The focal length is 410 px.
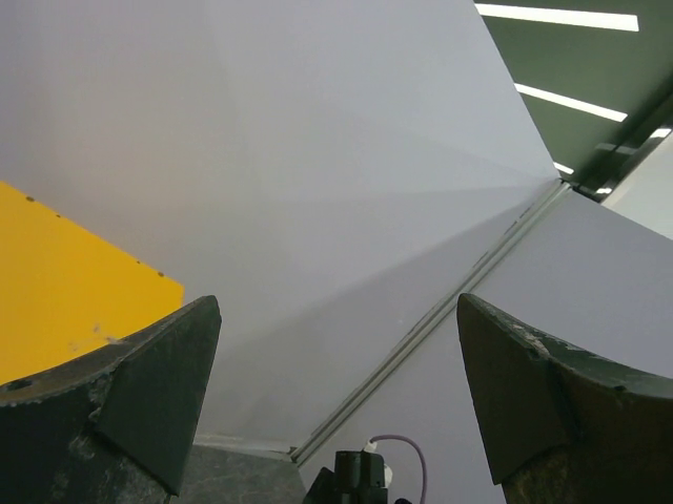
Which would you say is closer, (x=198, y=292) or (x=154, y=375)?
(x=154, y=375)

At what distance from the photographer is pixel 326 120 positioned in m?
0.602

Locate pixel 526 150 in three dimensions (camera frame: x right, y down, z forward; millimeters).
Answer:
(364, -200, 809)

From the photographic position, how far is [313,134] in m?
0.607

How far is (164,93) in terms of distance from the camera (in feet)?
1.653

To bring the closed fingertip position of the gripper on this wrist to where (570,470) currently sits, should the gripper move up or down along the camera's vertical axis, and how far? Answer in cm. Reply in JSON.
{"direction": "down", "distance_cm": 2.2}

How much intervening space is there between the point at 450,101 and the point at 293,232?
337 millimetres

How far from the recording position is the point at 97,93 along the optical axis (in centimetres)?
47.8

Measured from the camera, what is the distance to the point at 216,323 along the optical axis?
0.146 meters

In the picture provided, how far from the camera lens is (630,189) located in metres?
1.177

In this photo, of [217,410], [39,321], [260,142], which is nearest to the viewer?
[39,321]

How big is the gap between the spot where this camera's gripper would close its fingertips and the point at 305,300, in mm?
634

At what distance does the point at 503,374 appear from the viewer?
0.106 m

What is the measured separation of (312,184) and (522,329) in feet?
1.856

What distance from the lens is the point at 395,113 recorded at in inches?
25.32

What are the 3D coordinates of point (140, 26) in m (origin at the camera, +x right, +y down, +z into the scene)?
(-0.230, -0.256, 0.462)

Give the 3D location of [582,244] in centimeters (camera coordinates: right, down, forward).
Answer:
(47.9, -1.4, 81.6)

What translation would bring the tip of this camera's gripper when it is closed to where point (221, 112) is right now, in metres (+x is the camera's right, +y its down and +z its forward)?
(-0.158, -0.202, 0.390)

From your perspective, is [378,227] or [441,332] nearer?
[378,227]

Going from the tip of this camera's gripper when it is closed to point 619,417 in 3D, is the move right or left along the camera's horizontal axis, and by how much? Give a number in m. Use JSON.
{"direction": "right", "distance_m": 0.045}

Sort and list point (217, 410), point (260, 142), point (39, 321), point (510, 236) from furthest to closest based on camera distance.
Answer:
point (510, 236) → point (217, 410) → point (260, 142) → point (39, 321)

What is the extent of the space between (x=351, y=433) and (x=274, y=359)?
1.093 feet

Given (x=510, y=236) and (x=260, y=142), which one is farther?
(x=510, y=236)

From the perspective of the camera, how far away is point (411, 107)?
0.649m

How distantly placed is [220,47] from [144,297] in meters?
0.315

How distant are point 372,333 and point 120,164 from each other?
2.002 ft

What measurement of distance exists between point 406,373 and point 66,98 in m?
0.841
